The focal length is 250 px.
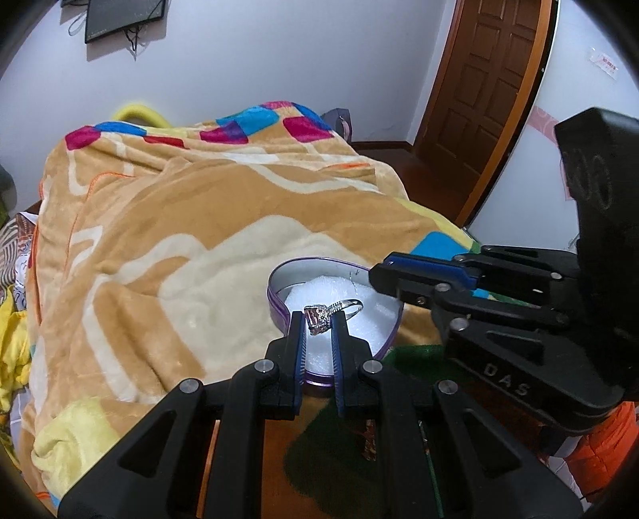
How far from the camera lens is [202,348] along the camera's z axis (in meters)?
0.15

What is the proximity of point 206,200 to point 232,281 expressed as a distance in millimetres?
95

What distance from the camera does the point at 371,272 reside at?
0.474 feet

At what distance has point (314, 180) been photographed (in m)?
0.31

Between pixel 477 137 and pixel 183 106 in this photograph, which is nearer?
pixel 183 106

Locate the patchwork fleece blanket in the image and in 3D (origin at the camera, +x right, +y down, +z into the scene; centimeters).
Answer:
[179, 223], at (-13.8, -3.3, 21.2)

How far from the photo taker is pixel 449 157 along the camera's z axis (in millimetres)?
1650

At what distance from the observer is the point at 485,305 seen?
0.278ft

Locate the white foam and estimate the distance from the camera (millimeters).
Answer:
(373, 315), 167 millimeters

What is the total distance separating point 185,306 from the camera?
17.2cm

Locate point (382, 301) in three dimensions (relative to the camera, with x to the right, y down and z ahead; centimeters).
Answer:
(4.5, 3.2, 17.5)

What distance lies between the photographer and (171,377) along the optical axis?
0.13m

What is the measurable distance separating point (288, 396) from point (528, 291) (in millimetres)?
132

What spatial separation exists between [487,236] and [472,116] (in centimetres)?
100.4

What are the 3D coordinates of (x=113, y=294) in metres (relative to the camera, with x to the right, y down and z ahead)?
(-0.177, 0.032, 0.153)

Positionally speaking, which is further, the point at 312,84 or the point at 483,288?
the point at 312,84

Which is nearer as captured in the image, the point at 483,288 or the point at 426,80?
the point at 483,288

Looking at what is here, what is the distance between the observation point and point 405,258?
142 mm

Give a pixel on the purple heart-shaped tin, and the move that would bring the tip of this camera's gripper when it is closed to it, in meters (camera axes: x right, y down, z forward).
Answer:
(279,311), offset (-0.027, 0.002, 0.030)

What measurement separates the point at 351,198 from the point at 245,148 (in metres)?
0.36

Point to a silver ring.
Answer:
(331, 311)
